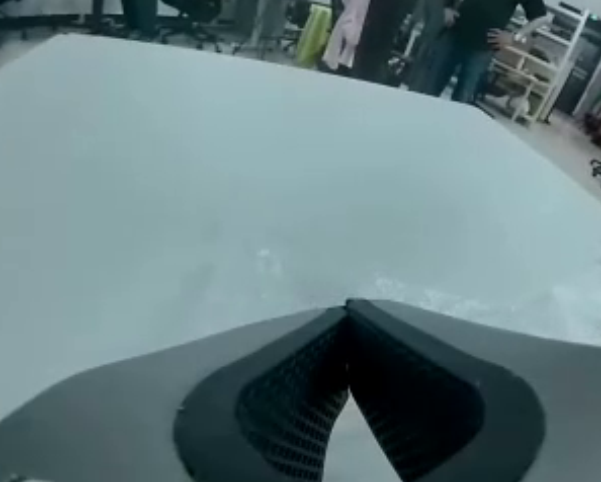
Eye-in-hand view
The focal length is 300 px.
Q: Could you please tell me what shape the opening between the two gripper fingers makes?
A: A narrow triangle, pointed at the top
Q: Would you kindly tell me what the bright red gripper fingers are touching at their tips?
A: The fingers are black, not red; their tips touch each other
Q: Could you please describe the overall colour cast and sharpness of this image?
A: The image has a cool, bluish-green tint and looks somewhat soft and blurry.
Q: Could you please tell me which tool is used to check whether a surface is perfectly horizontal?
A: A spirit level
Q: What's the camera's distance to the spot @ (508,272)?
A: 23.1 cm
